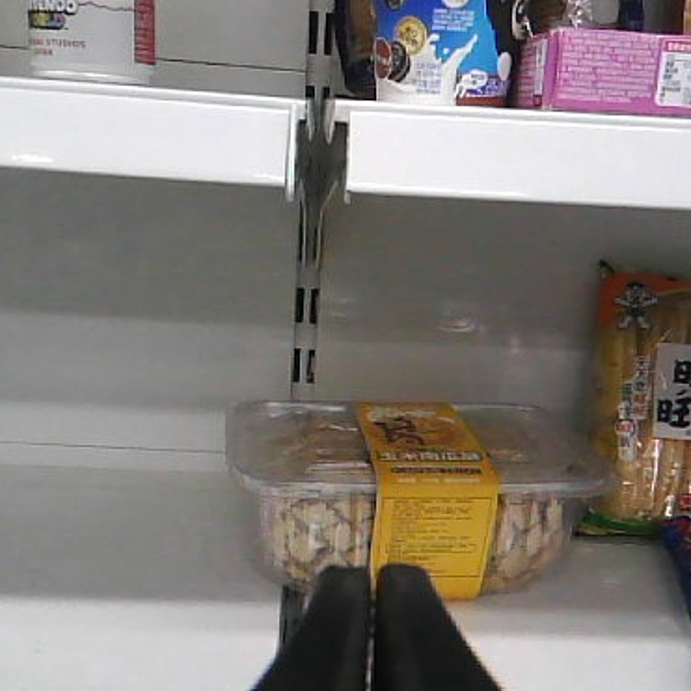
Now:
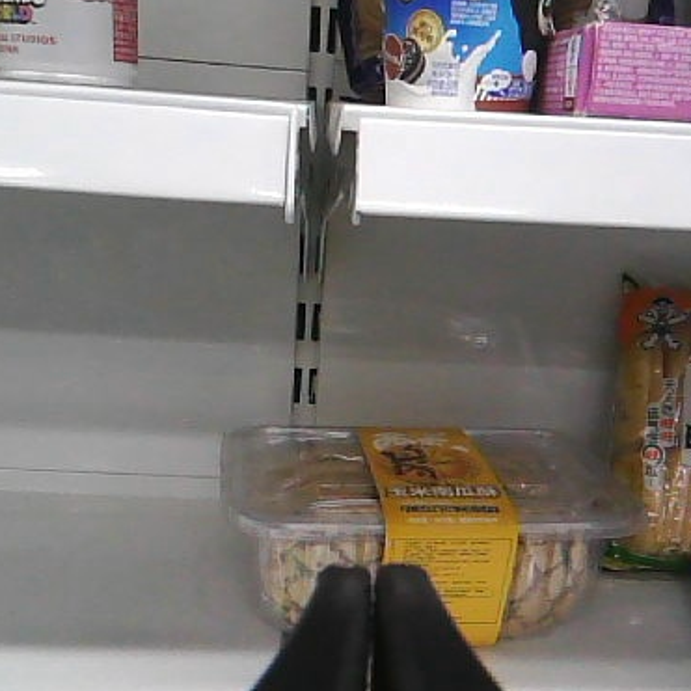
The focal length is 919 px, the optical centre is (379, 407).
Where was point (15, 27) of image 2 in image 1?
[50, 32]
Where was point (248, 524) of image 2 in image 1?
[251, 483]
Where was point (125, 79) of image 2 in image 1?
[145, 78]
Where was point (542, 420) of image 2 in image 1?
[526, 397]
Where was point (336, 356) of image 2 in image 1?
[332, 338]
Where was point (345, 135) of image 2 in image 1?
[337, 126]
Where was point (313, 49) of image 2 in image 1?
[312, 51]
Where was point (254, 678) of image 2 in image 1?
[257, 626]
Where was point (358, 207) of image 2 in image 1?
[350, 187]
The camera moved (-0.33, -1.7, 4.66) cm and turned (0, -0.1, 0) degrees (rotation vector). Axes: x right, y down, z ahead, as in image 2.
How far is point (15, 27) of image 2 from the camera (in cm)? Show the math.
Same point in image 1: (50, 32)
Lens distortion: small
Corrected for the turn = (50, 32) rotated by (0, 0.1, 0) degrees = (52, 32)
Disparity in x = 52 - 15 = 37 px
Pixels from centre = 52 - 379 = -327 px
Depth = (focal length * move right - pixels from centre * move ahead) / disparity = (919 * (-0.33) - (-327) * 4.66) / 37 = (-303.27 - (-1523.82)) / 37 = 1220.55 / 37 = 33.0 cm
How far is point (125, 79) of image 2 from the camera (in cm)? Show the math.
Same point in image 1: (145, 78)
Lens distortion: small
Corrected for the turn = (145, 78) rotated by (0, 0.1, 0) degrees = (147, 78)
Disparity in x = 147 - 125 = 22 px
Pixels from centre = 147 - 379 = -232 px
Depth = (focal length * move right - pixels from centre * move ahead) / disparity = (919 * (-0.33) - (-232) * 4.66) / 22 = (-303.27 - (-1081.12)) / 22 = 777.85 / 22 = 35.4 cm
